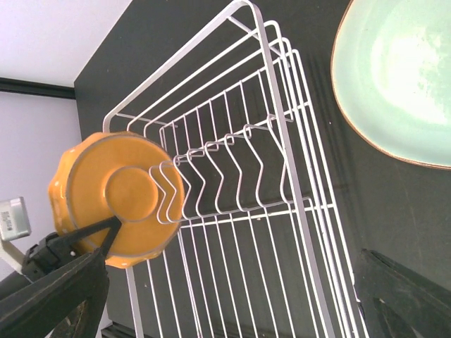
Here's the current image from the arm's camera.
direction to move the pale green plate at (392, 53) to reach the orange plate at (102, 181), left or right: left
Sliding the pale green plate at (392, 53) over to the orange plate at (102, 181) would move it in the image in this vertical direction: down.
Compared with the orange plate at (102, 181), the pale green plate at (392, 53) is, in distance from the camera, closer.
